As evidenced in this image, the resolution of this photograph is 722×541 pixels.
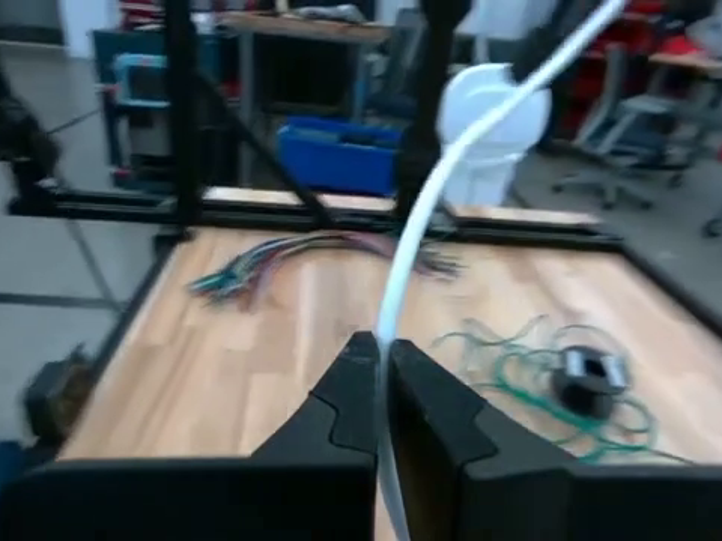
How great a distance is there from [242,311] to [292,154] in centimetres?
174.1

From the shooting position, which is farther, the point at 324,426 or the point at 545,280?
the point at 545,280

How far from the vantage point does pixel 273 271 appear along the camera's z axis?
67.1cm

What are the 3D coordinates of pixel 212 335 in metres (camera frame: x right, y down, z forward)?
(-0.165, 0.073, 0.531)

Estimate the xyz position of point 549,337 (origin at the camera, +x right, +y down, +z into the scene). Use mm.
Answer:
(230, 82, 604)

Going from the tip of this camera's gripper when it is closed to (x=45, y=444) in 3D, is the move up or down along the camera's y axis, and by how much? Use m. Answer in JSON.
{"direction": "down", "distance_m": 0.120}

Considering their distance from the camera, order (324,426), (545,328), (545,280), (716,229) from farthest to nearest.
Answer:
(716,229)
(545,280)
(545,328)
(324,426)

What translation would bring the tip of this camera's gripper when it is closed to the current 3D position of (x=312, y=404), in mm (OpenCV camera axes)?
(-13, 1, -39)

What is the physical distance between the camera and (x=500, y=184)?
219.2cm

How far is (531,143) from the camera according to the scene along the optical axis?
2060 millimetres

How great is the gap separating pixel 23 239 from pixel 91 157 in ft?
3.722

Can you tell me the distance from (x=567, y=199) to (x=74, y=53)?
512.8cm

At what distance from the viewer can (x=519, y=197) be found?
3456mm

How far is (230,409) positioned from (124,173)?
8.177ft

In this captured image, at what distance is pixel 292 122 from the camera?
2442 mm

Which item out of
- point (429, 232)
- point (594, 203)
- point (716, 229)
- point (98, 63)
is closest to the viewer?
point (429, 232)

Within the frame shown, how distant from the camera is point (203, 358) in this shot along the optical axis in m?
0.496

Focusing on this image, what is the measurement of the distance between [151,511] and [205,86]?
0.731m

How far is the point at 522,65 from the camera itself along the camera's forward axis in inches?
12.18

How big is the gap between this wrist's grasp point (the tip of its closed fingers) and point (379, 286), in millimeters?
561

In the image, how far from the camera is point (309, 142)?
216.4 centimetres

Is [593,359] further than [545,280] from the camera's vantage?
No

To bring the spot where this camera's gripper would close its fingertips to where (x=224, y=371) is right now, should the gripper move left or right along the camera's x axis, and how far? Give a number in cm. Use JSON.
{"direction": "left", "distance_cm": 14.3}

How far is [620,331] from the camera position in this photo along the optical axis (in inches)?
24.95

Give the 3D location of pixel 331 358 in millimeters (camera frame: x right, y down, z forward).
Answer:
(-32, 94, 521)

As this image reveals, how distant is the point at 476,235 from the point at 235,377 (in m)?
0.500

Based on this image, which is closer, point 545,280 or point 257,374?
point 257,374
